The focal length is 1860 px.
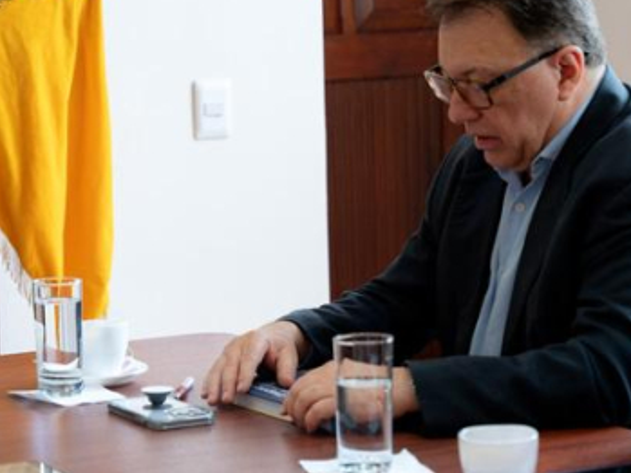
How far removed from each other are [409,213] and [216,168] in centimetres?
107

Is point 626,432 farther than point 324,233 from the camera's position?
No

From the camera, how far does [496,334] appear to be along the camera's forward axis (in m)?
2.49

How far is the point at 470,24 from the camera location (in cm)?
243

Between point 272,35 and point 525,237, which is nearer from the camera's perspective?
point 525,237

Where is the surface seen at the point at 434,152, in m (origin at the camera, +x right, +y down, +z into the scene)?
(0.33, -0.23, 5.21)

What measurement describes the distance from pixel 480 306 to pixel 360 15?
2.56 meters

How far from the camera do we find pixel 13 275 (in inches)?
150

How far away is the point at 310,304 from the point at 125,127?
66 centimetres

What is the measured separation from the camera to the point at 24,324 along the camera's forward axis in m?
4.03

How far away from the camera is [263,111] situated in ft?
14.1

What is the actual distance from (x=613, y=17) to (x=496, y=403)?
289 centimetres

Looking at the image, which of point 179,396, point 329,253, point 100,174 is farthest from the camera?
point 329,253

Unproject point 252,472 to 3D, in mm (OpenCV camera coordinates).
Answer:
(-67, 249, 1962)

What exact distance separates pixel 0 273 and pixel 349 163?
1.34m

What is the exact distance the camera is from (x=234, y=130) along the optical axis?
4.26 m

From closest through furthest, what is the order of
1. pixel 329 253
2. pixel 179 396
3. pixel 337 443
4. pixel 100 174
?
pixel 337 443 < pixel 179 396 < pixel 100 174 < pixel 329 253

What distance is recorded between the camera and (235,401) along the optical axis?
2.33 meters

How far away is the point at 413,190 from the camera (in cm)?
520

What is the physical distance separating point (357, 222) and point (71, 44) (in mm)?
1473

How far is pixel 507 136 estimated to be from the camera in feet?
7.91

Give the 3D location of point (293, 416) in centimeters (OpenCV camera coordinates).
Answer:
(-3, 21, 215)

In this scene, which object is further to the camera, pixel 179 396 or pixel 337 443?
pixel 179 396
